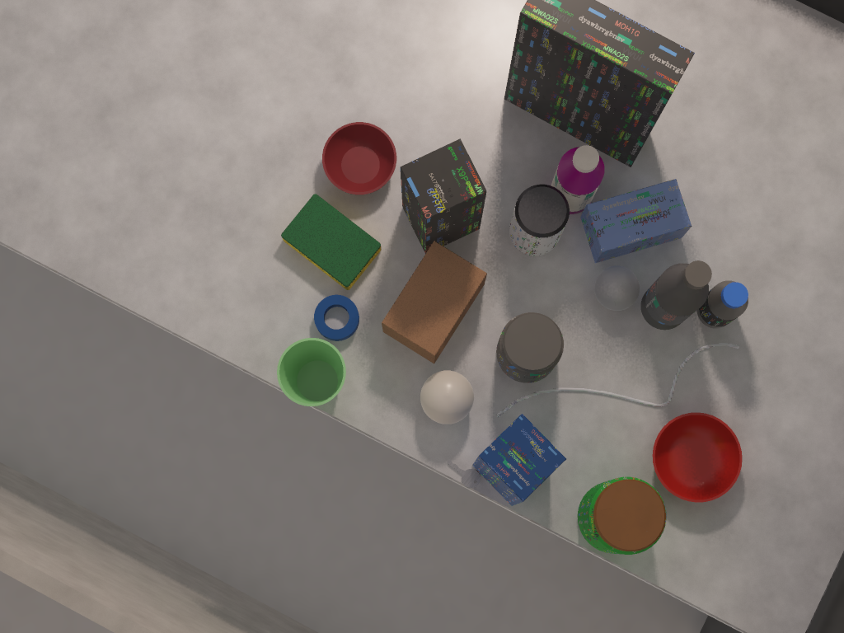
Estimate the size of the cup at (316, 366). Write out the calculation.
Physical span ≈ 8.2 cm
Edges: (287, 396), (335, 348)
Span in the image = √((335 - 287)² + (396 - 348)²) = 68 px
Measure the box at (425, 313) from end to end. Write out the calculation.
Physical span ≈ 12.6 cm
Edges: (406, 345), (461, 258)
Span in the image = √((461 - 406)² + (345 - 258)²) = 103 px
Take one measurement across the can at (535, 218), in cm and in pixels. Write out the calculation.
Physical span ≈ 6.3 cm
Edges: (514, 211), (564, 228)
Span in the image = √((564 - 514)² + (228 - 211)²) = 53 px
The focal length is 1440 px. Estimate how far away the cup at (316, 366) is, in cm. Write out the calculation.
Depth = focal length × physical span / span in the image = 1440 × 8.2 / 68 = 173.6 cm
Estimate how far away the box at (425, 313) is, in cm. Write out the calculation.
Depth = focal length × physical span / span in the image = 1440 × 12.6 / 103 = 176.2 cm
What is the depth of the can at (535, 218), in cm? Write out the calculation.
Depth = focal length × physical span / span in the image = 1440 × 6.3 / 53 = 171.2 cm
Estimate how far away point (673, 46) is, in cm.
156.1
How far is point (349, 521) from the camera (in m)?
2.439
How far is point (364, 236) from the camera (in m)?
1.818
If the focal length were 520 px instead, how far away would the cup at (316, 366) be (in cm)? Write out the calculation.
Depth = focal length × physical span / span in the image = 520 × 8.2 / 68 = 62.7 cm
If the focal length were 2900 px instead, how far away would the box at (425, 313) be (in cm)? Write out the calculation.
Depth = focal length × physical span / span in the image = 2900 × 12.6 / 103 = 354.8 cm
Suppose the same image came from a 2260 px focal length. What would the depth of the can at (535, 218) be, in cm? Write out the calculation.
Depth = focal length × physical span / span in the image = 2260 × 6.3 / 53 = 268.6 cm
